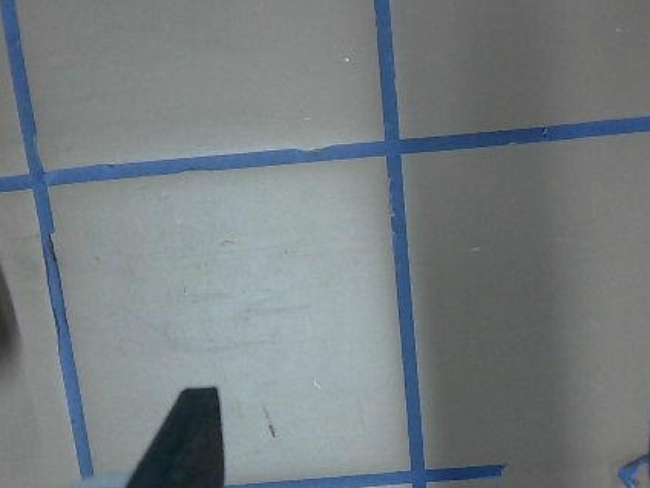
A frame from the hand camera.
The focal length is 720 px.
- What's the camera's distance to the spot at <403, 85>? Tell me briefly.
- The spot at <403, 85> sits about 46.2 cm away.
- what is distance between the spot at <640, 118> and the spot at <586, 358>
Tell me briefly.
- Looks like 16.7 cm.
- The spot at <640, 118> — depth? Tell me briefly.
- 45.3 cm from the camera.
- Taking depth into account, what's the distance between the spot at <422, 43> and the spot at <571, 46>? Tell me briefly.
- The distance is about 9.6 cm.
- From where this photo was taken, how far away is the spot at <259, 447>? Tell me briefly.
- Its depth is about 52.2 cm.
- Give the depth of the spot at <419, 229> relative to the camera. Tell me briefly.
- About 48.0 cm.
- Please estimate how far the spot at <403, 85> lies from the spot at <259, 447>. Tell me briefly.
- Somewhere around 27.4 cm.
